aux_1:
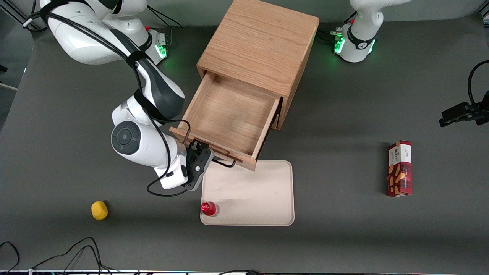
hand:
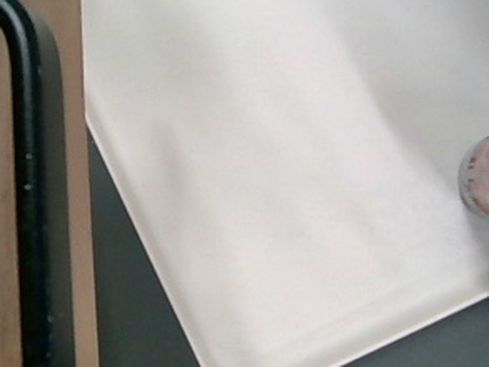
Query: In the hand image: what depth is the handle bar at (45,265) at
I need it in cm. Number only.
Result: 13.1
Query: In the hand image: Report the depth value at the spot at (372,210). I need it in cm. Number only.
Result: 38.6
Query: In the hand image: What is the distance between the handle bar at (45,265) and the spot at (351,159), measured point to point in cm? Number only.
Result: 28.1
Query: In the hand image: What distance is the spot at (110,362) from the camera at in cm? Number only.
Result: 41.3
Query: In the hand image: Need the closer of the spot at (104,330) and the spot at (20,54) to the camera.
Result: spot at (20,54)
